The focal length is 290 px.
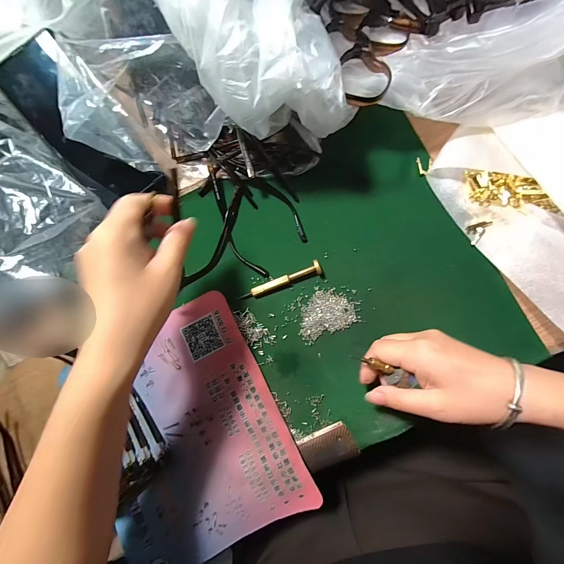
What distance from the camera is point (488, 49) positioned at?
0.239 m

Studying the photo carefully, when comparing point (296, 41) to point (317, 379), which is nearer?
point (296, 41)

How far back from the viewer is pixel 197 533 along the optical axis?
0.282 metres

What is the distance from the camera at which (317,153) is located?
0.304m

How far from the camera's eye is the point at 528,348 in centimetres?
27.2

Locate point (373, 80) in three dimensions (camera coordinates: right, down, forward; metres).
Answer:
(0.079, -0.175, 0.253)

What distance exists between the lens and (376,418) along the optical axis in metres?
0.280

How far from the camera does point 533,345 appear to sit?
0.272 m

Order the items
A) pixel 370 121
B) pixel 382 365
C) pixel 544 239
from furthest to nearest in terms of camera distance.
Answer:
pixel 370 121 → pixel 544 239 → pixel 382 365

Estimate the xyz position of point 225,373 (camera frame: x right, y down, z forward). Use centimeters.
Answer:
(-5.8, 9.3, 29.7)

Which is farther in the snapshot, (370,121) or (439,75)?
(370,121)

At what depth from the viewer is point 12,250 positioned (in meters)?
0.231

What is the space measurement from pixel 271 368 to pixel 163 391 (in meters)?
0.115

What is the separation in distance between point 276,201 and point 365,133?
119 mm

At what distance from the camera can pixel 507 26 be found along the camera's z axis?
0.769 feet

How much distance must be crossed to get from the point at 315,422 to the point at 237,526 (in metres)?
0.129

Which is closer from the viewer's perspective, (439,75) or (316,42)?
(316,42)

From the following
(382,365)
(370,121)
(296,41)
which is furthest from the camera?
(370,121)

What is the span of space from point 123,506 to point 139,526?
25mm

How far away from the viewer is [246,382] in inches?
11.65

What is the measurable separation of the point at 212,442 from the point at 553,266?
14.08 inches

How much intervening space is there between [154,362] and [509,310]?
35.9 centimetres

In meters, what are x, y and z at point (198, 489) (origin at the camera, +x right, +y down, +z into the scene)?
(-0.082, 0.205, 0.287)
